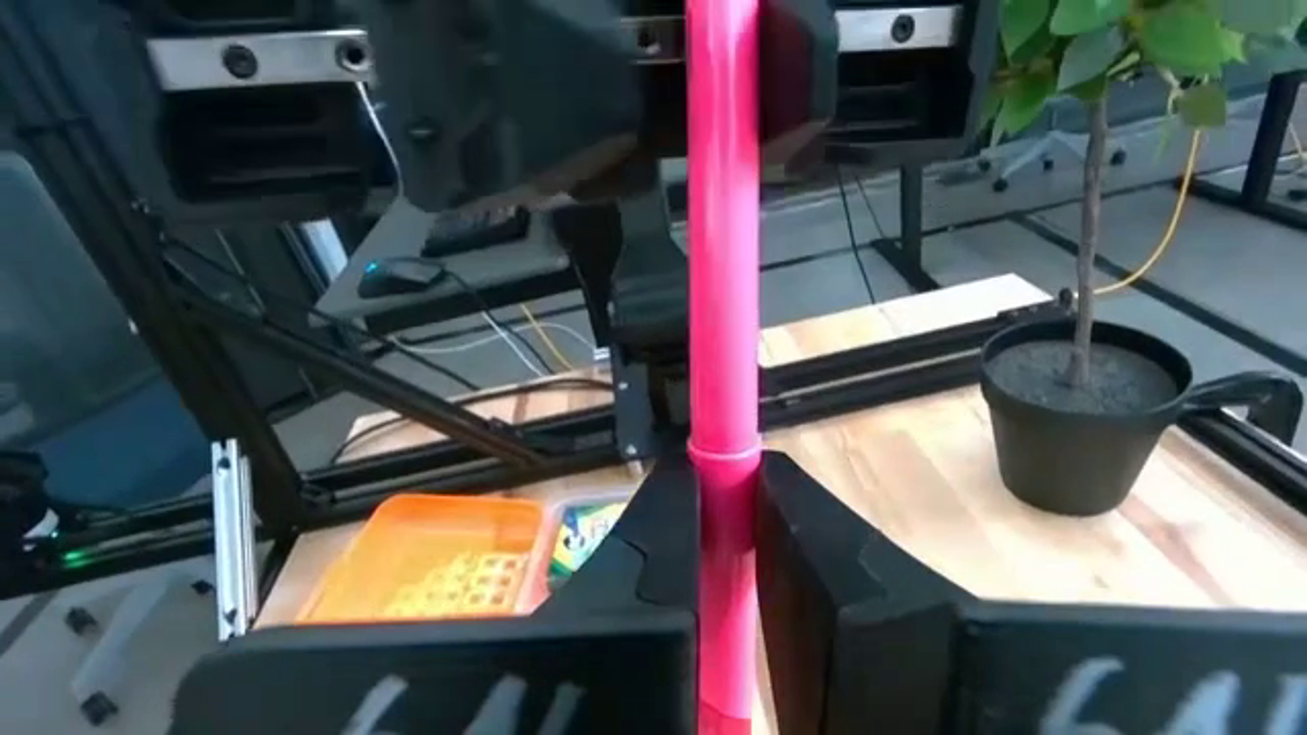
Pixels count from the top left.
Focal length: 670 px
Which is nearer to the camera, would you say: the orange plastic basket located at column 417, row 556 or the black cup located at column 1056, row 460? The black cup
